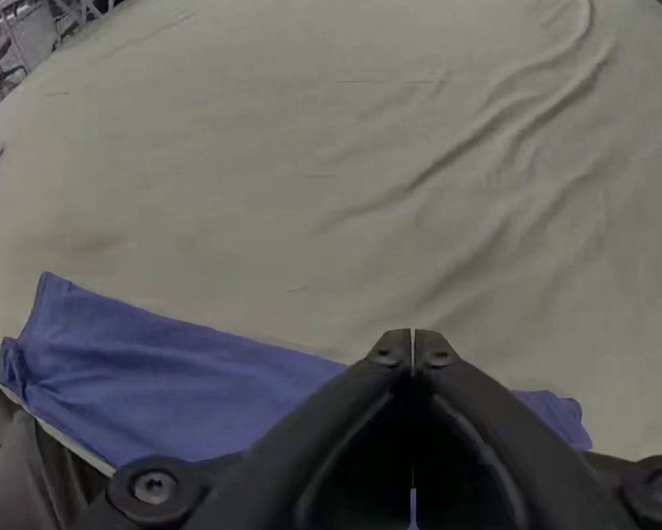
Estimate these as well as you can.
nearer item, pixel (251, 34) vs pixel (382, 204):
pixel (382, 204)
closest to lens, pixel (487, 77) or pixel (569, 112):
pixel (569, 112)
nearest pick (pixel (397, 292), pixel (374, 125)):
pixel (397, 292)
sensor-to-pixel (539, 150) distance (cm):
39.0
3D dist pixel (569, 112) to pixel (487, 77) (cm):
14.3
